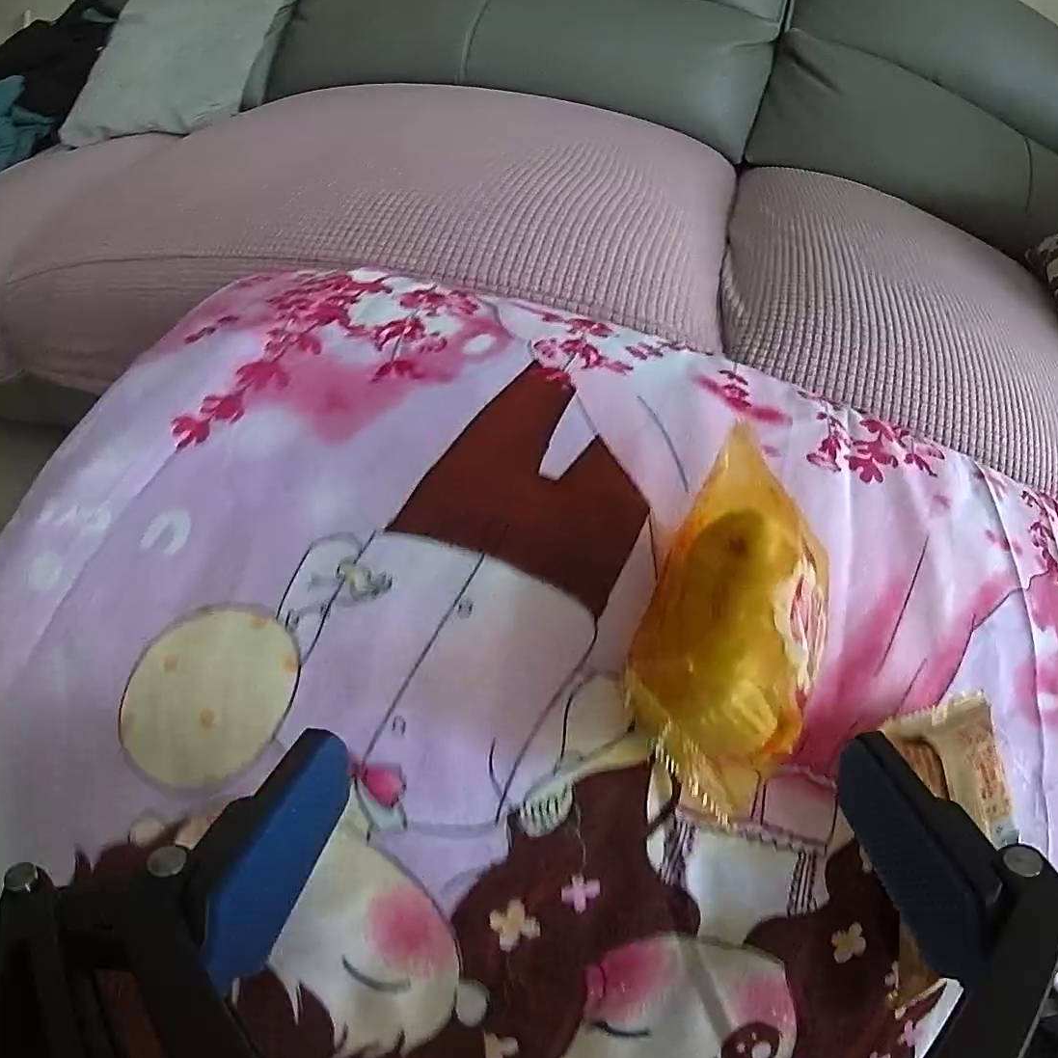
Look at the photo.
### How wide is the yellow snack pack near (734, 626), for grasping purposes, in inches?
2.1 in

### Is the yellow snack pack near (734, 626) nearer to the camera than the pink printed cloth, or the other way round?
the yellow snack pack

